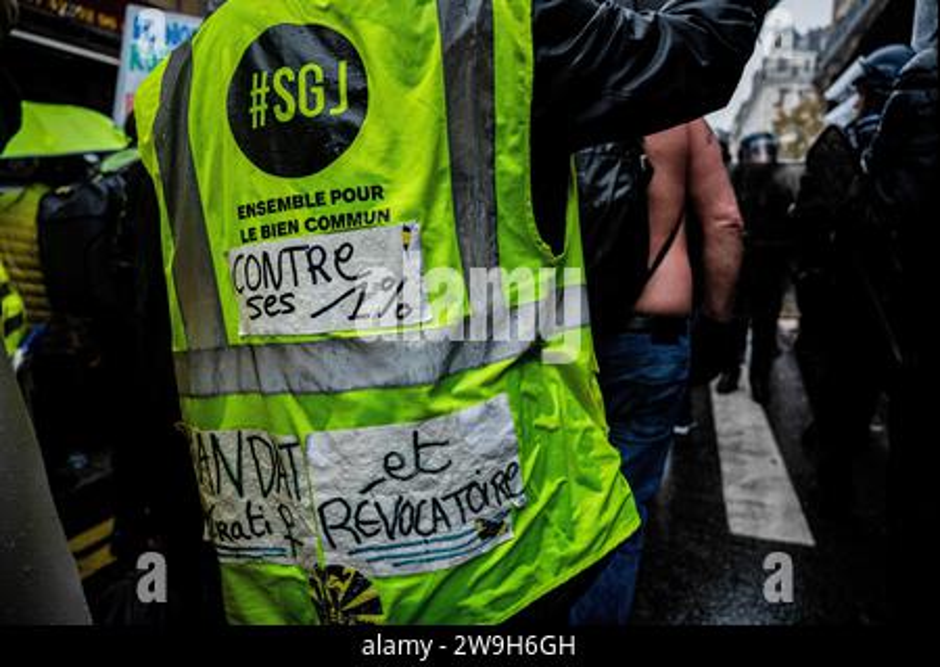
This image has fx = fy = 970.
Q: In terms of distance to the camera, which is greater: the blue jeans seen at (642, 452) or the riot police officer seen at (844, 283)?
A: The riot police officer.
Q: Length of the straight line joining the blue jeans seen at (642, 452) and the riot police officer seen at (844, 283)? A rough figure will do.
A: 123 centimetres.
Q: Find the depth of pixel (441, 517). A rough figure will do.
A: 183 centimetres.
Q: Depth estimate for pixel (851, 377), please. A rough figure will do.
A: 352 centimetres.
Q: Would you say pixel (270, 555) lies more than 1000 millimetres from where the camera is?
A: Yes.
